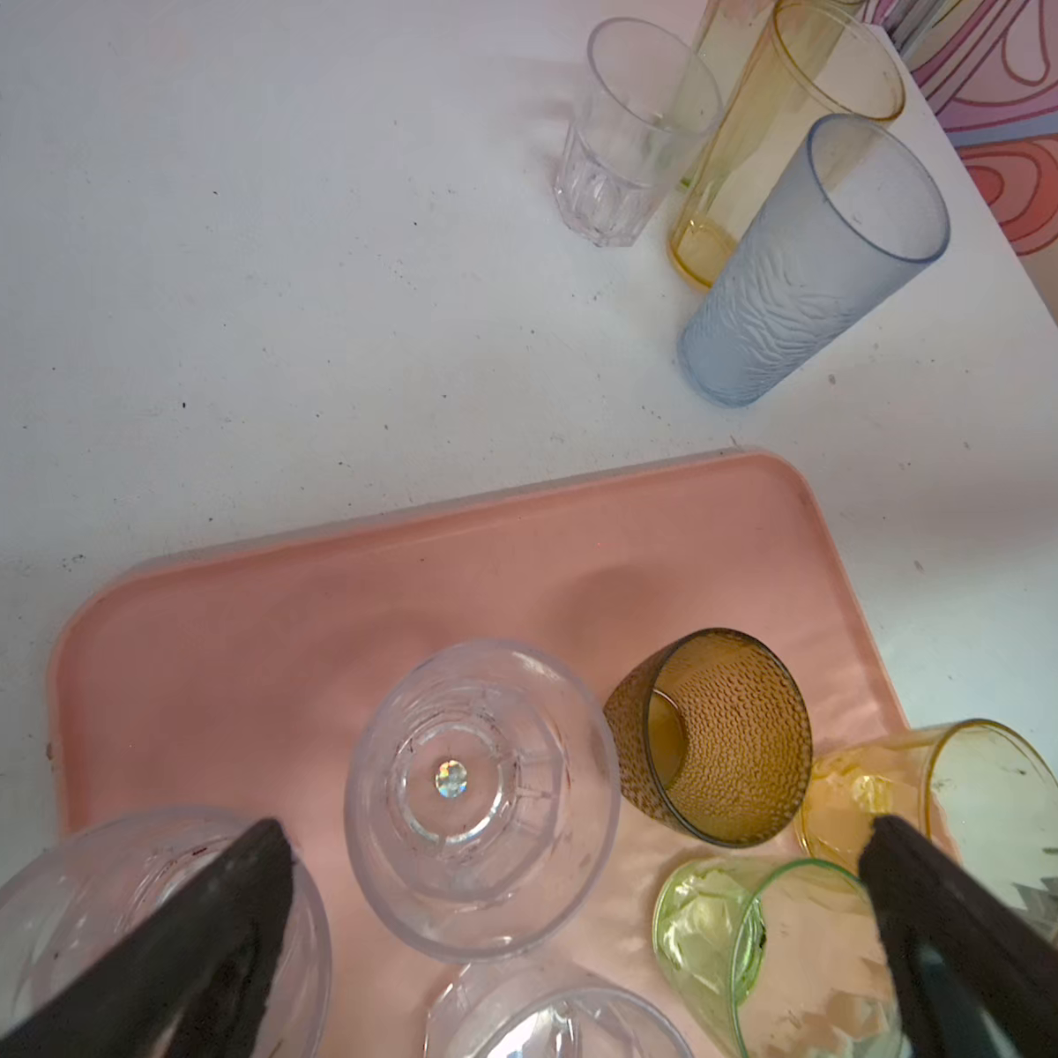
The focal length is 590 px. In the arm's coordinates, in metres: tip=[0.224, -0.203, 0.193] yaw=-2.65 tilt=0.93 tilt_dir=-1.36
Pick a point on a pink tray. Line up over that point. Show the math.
Pink tray: at (228, 663)
Where the gripper would land: (422, 825)
Offset right in the picture ≈ -0.084 m
Offset up in the picture ≈ 0.057 m
Picture right, in the arm's axes = (cos(yaw), sin(yaw)) = (cos(-2.65), sin(-2.65)) = (-0.882, -0.472)
Picture up, in the arm's axes = (-sin(yaw), cos(yaw)) = (0.472, -0.882)
Move = offset right · picture right + offset up · picture up = -0.084 · (-0.882, -0.472) + 0.057 · (0.472, -0.882) = (0.101, -0.011) m
Goal = tip + move = (0.224, -0.203) + (0.101, -0.011) = (0.325, -0.214) m
Distance to move = √(0.101² + (-0.011)²) = 0.102 m
Lined up before the move (within 0.02 m)? 0.102 ≥ 0.02, so no
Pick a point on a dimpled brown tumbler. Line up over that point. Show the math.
Dimpled brown tumbler: at (704, 711)
Where the gripper would land: (422, 825)
Offset right in the picture ≈ 0.125 m
Offset up in the picture ≈ 0.044 m
Picture right, in the arm's axes = (cos(yaw), sin(yaw)) = (cos(-2.65), sin(-2.65)) = (-0.882, -0.472)
Picture up, in the arm's axes = (-sin(yaw), cos(yaw)) = (0.472, -0.882)
Move = offset right · picture right + offset up · picture up = 0.125 · (-0.882, -0.472) + 0.044 · (0.472, -0.882) = (-0.089, -0.098) m
Goal = tip + move = (0.224, -0.203) + (-0.089, -0.098) = (0.135, -0.301) m
Distance to move = √((-0.089)² + (-0.098)²) = 0.132 m
Lined up before the move (within 0.02 m)? 0.132 ≥ 0.02, so no
